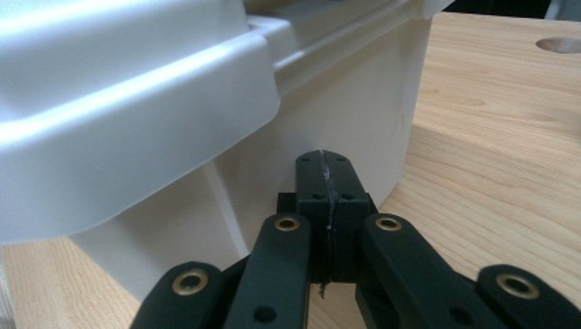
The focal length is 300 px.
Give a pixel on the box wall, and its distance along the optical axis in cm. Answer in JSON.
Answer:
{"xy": [355, 116], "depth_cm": 11.7}

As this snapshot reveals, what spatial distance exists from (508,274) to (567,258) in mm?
141

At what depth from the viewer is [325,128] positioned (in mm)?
100

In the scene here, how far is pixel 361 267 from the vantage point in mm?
77

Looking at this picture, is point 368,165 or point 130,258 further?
point 368,165

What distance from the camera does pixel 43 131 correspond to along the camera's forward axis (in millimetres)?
42

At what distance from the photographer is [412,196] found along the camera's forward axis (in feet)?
0.638

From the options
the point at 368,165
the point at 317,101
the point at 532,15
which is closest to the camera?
the point at 317,101

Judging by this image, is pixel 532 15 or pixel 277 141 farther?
pixel 532 15

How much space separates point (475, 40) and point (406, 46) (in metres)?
0.314

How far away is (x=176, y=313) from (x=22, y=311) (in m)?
0.182

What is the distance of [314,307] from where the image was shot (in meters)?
0.148

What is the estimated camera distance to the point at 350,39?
0.089 meters

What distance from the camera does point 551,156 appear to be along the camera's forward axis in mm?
206

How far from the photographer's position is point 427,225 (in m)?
0.176

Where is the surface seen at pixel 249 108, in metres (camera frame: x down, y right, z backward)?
(-0.012, -0.009, -0.064)

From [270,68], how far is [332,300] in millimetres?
124

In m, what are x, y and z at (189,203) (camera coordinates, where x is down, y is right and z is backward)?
(0.009, -0.024, -0.072)
